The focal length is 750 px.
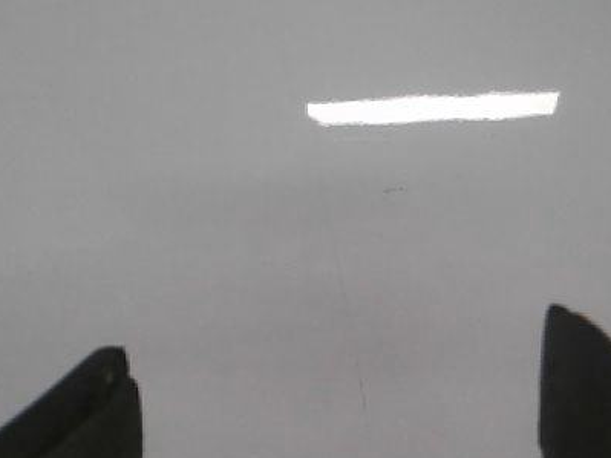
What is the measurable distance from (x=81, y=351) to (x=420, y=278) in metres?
0.166

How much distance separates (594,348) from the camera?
0.348 feet

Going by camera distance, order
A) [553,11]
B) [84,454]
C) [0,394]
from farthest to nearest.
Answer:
[0,394], [553,11], [84,454]

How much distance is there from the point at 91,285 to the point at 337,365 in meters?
0.124

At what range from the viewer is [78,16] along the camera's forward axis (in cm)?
35.5

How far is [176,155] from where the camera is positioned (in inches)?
13.96

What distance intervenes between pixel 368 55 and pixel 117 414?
0.856 feet

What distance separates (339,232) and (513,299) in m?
0.085

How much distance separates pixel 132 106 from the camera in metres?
0.355

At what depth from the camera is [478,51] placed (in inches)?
13.11

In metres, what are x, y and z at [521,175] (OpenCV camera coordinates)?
(0.098, -0.024, 0.335)

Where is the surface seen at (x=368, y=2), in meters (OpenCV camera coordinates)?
(0.029, -0.103, 0.337)

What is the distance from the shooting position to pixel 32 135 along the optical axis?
363mm

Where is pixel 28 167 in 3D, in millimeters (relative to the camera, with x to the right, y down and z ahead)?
(-132, -30, 365)

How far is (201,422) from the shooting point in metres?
0.363

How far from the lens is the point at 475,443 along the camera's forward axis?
0.346 m

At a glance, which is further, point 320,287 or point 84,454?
point 320,287

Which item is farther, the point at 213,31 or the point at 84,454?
the point at 213,31

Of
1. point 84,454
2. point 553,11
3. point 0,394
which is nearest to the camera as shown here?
point 84,454

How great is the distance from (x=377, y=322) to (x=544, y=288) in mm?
77

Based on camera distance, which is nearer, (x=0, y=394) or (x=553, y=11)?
(x=553, y=11)

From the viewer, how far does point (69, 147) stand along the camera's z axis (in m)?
0.361

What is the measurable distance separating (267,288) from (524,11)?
173mm
